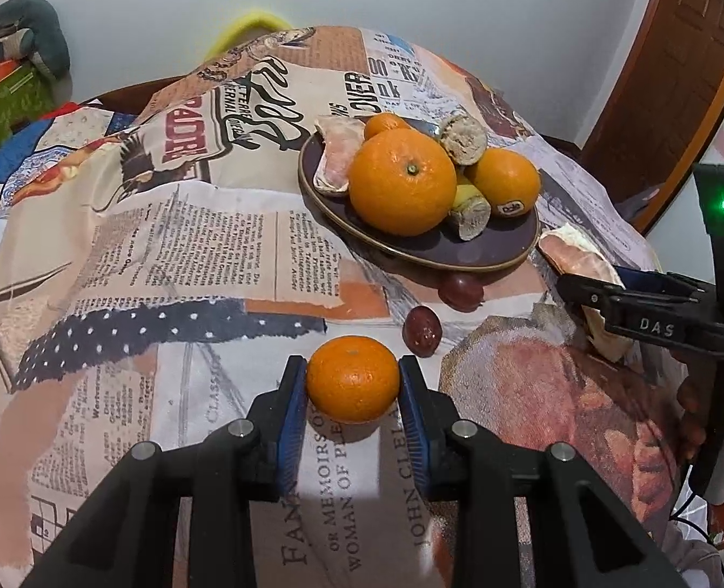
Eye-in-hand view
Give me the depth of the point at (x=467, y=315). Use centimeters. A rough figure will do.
19 centimeters.
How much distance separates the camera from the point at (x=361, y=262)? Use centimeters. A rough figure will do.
20 centimeters.
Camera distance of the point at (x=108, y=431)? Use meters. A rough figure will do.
0.10 meters.
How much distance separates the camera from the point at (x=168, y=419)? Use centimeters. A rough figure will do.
11 centimeters.
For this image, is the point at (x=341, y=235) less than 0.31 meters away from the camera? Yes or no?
Yes.
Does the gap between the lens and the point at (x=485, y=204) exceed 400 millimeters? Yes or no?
No.
